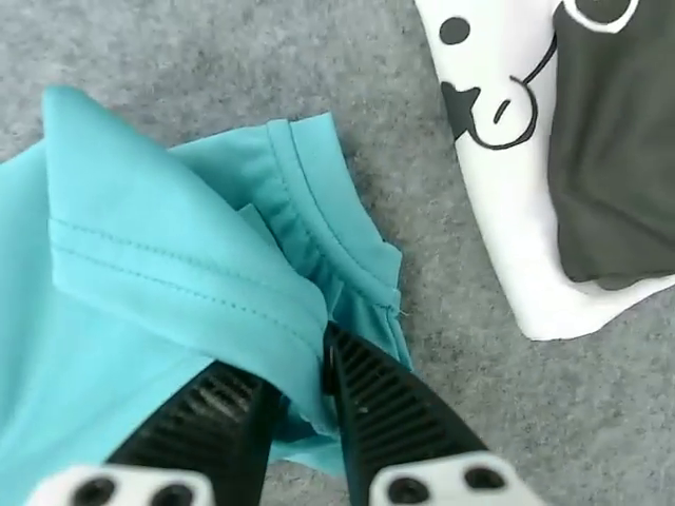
**From this vantage point, how far off is the grey table cover at <137, 43>?**
roughly 17.6 cm

**Is the spot at pixel <199, 479> farther from the camera than the dark grey shirt at <612, 158>, or is it the other way around?**
the dark grey shirt at <612, 158>

**Distance of the dark grey shirt at <612, 158> relative to the teal shirt at <158, 254>?**
roughly 15.9 cm

**What is the depth value of the white shirt at <497, 211>?**
roughly 18.5 cm

